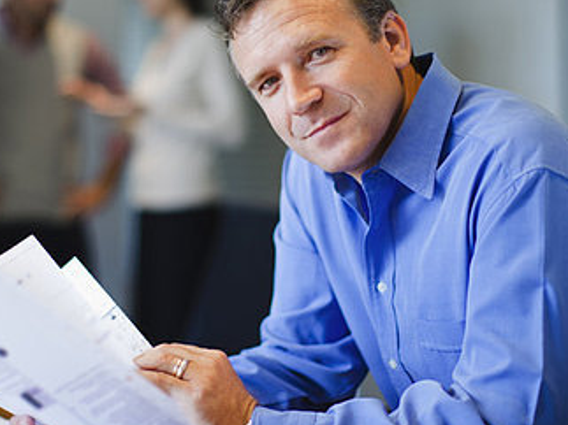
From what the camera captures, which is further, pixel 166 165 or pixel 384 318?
pixel 166 165

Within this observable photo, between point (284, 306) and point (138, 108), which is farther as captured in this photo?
point (138, 108)

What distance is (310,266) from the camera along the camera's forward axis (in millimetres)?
1358

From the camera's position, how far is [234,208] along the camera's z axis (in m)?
2.45

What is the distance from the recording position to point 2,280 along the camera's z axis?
81cm

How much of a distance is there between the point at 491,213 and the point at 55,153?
275 centimetres

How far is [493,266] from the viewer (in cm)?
100

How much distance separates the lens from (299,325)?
1.34 m

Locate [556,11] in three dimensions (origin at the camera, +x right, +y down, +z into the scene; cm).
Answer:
(87, -65, 341)

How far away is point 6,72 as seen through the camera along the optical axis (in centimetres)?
346

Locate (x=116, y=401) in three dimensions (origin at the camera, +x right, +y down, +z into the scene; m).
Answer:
(-0.14, 0.16, 0.88)

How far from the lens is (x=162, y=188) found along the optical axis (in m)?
3.58

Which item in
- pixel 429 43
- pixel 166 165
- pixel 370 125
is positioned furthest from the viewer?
pixel 429 43

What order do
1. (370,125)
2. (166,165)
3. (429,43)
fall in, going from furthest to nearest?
1. (429,43)
2. (166,165)
3. (370,125)

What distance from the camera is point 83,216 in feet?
12.2

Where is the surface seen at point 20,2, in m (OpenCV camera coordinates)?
(-0.89, -0.71, 3.48)

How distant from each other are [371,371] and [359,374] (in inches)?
1.5

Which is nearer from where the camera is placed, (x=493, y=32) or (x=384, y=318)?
(x=384, y=318)

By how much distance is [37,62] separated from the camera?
3.50 metres

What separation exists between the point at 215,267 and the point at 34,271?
1564 millimetres

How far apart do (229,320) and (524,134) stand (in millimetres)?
1270

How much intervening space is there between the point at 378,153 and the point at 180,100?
237 centimetres

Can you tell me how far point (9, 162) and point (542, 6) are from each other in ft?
6.08
